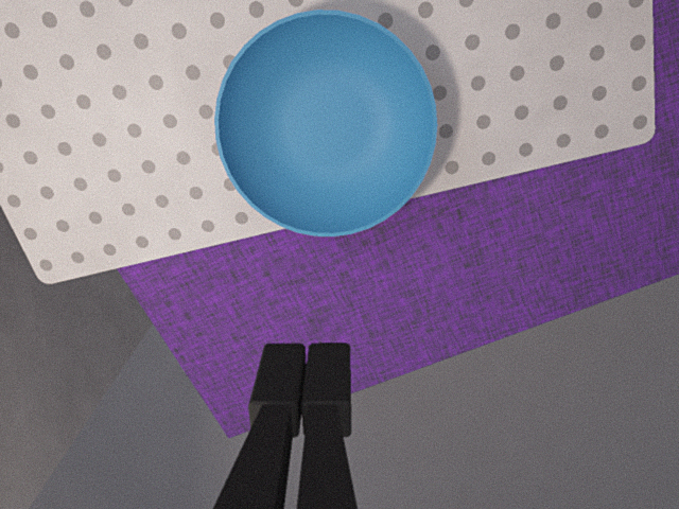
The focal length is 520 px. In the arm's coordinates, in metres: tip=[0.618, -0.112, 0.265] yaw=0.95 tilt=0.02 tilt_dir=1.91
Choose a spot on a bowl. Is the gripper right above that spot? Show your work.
Bowl: pixel (326, 123)
Where the gripper would land: (330, 136)
Offset right in the image ≈ -0.003 m
Offset up in the image ≈ 0.010 m
Image right, in the arm's axes = (cos(yaw), sin(yaw)) = (cos(0.95), sin(0.95)) = (0.582, 0.813)
Image up, in the arm's axes = (-sin(yaw), cos(yaw)) = (-0.813, 0.582)
Move = offset right × image right + offset up × image up = -0.003 × (0.582, 0.813) + 0.010 × (-0.813, 0.582) = (-0.010, 0.003) m
New position = tip + move = (0.618, -0.112) + (-0.010, 0.003) = (0.608, -0.109) m
Length of the move = √((-0.010)² + 0.003²) = 0.010 m
Lined up (within 0.02 m)? 0.010 < 0.02, so yes
